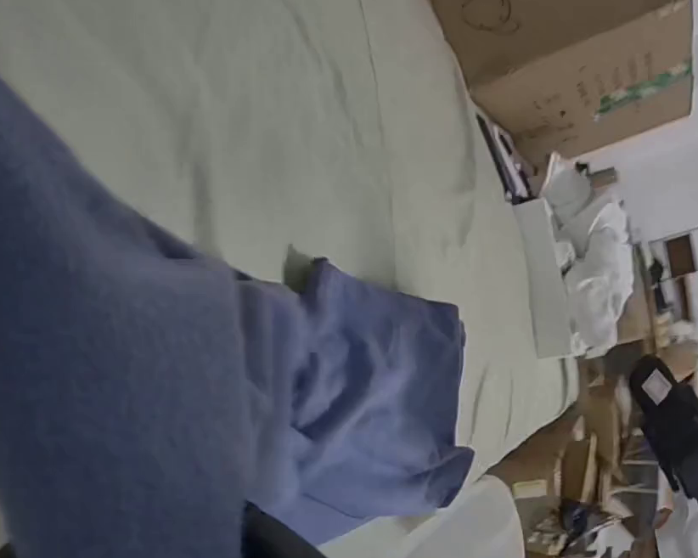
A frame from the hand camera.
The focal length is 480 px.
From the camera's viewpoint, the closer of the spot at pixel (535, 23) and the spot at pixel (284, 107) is the spot at pixel (284, 107).
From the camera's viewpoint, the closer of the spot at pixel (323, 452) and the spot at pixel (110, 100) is the spot at pixel (110, 100).
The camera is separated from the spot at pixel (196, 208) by 10 in.
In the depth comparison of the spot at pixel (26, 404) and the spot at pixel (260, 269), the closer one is the spot at pixel (26, 404).
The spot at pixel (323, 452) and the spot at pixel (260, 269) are 4 in apart.
